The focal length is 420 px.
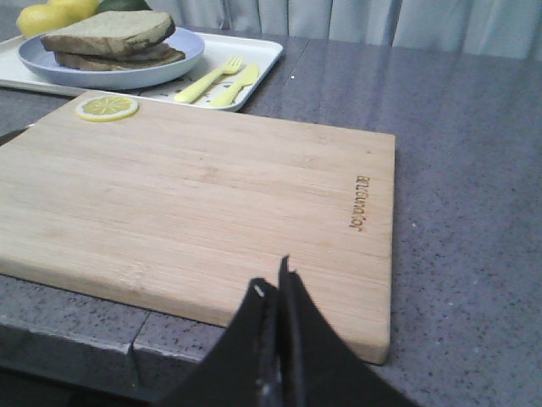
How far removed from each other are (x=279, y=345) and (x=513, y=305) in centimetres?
21.6

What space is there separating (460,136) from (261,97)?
22.9 centimetres

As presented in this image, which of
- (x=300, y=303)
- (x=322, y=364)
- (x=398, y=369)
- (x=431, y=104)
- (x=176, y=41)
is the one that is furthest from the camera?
(x=176, y=41)

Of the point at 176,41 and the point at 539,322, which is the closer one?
the point at 539,322

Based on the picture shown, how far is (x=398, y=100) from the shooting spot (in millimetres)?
518

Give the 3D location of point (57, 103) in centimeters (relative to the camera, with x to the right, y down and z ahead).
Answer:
(-23.4, -9.9, 46.7)

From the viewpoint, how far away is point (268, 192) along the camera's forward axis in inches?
12.35

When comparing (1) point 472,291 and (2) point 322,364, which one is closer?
(2) point 322,364

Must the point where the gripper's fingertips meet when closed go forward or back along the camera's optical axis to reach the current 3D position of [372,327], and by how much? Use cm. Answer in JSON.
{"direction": "forward", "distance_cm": 10.0}

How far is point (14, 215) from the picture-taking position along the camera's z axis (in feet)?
0.928

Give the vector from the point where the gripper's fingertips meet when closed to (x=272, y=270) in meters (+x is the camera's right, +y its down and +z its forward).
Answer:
(-0.001, 0.013, 0.132)

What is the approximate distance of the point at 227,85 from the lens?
0.527 metres

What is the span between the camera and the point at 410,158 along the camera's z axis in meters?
0.399

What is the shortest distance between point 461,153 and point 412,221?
13.6 cm

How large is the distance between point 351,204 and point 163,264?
138 mm

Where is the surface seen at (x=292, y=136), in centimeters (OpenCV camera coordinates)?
(2.3, -5.3, 38.9)

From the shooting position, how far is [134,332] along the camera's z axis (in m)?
0.229

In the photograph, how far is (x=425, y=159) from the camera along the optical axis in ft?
1.303

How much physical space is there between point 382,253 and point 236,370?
205 mm

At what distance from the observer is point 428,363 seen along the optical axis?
219 mm

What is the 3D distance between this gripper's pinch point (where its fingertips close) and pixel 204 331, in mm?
128

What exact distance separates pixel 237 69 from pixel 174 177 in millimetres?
284

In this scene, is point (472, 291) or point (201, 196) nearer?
point (472, 291)

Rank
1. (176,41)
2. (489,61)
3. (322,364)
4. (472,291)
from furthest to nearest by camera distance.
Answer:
(489,61) > (176,41) > (472,291) > (322,364)

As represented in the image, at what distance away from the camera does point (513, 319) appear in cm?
24.5

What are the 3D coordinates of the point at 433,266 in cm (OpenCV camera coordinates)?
(10.9, 4.8, 27.8)

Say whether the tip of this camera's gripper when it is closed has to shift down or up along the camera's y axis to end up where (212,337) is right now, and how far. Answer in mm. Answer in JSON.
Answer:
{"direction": "down", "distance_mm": 46}
